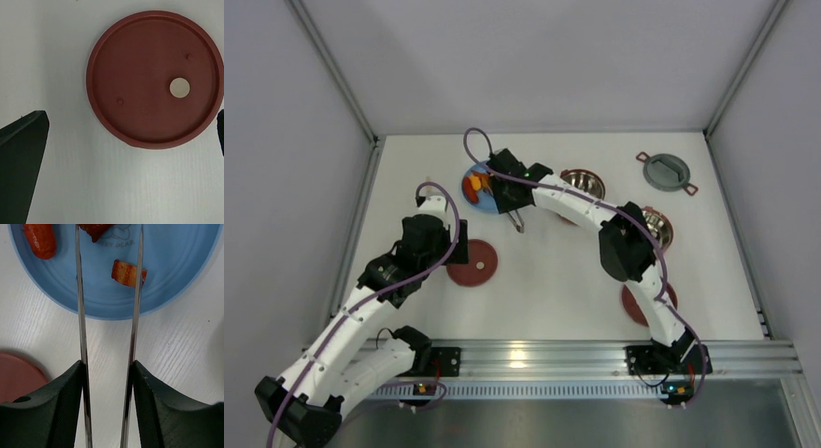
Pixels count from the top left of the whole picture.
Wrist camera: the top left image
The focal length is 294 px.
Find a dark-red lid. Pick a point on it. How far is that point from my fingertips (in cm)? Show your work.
Where the fingertips would meet: at (130, 117), depth ≈ 14.9 cm
Dark-red lid: at (156, 78), depth ≈ 31.3 cm
Ahead = object depth − fingertip depth = 31.3 − 14.9 = 16.4 cm
Right of the fingertips ≈ 2.9 cm
Down from the fingertips ≈ -2.1 cm
Straight-line distance = √(ahead² + right² + down²) = √(16.4² + 2.9² + (-2.1)²) = 16.8 cm
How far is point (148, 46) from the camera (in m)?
0.314
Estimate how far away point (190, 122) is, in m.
0.309
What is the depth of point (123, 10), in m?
0.319
